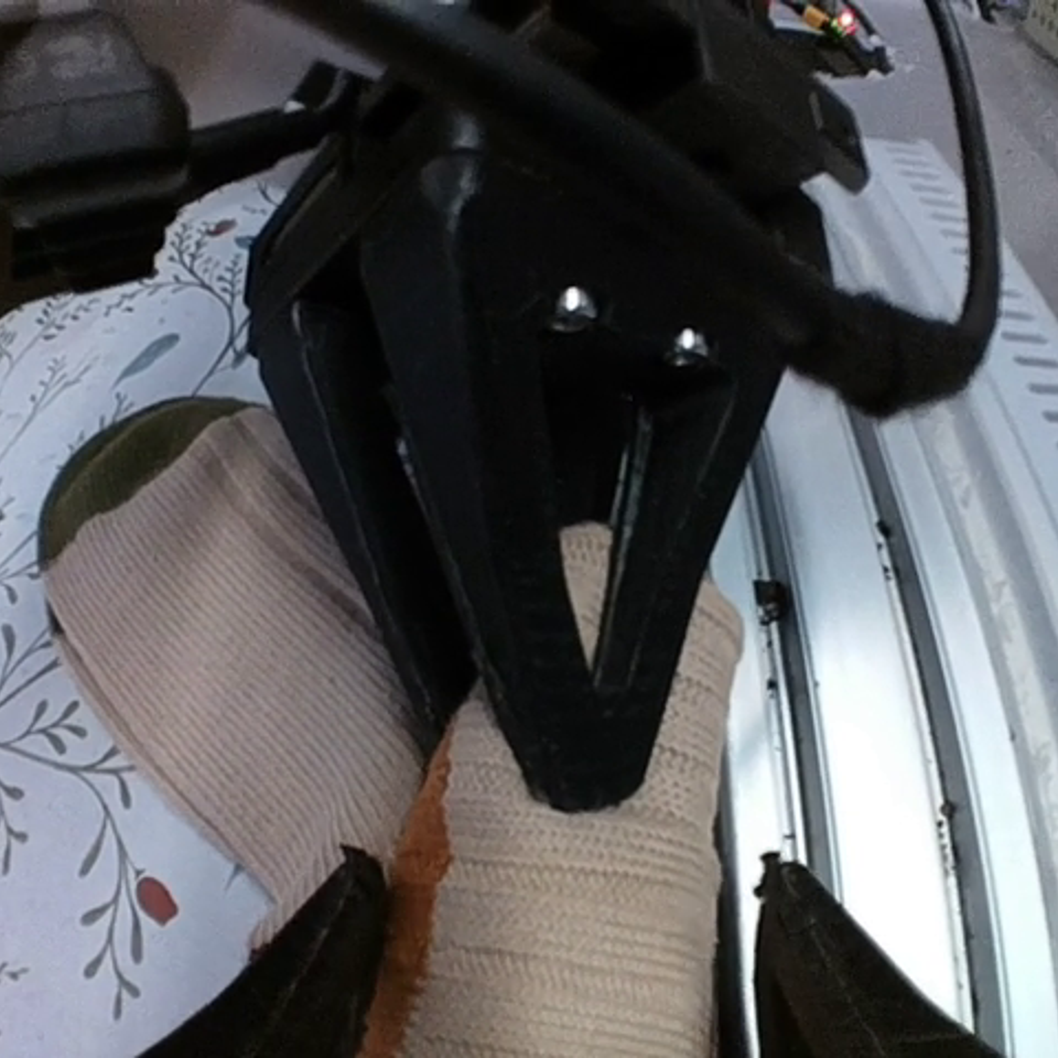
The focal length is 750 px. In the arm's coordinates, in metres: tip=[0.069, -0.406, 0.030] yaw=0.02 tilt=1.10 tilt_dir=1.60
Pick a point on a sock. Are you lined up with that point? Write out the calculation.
Sock: pixel (549, 935)
Where the gripper would land, going straight down: (572, 898)
Gap right in the image ≈ -0.002 m
Gap up in the image ≈ -0.006 m
Image right, in the arm's axes = (cos(yaw), sin(yaw)) = (cos(0.02), sin(0.02)) = (1.000, 0.020)
Image up, in the arm's axes = (-sin(yaw), cos(yaw)) = (-0.020, 1.000)
Move = gap right * image right + gap up * image up = -0.002 * (1.000, 0.020) + (-0.006) * (-0.020, 1.000) = (-0.002, -0.006) m
Goal = tip + move = (0.069, -0.406) + (-0.002, -0.006) = (0.067, -0.412) m
Length of the move = sqrt((-0.002)^2 + (-0.006)^2) = 0.006 m
Lined up (within 0.02 m)? 0.006 < 0.02, so yes
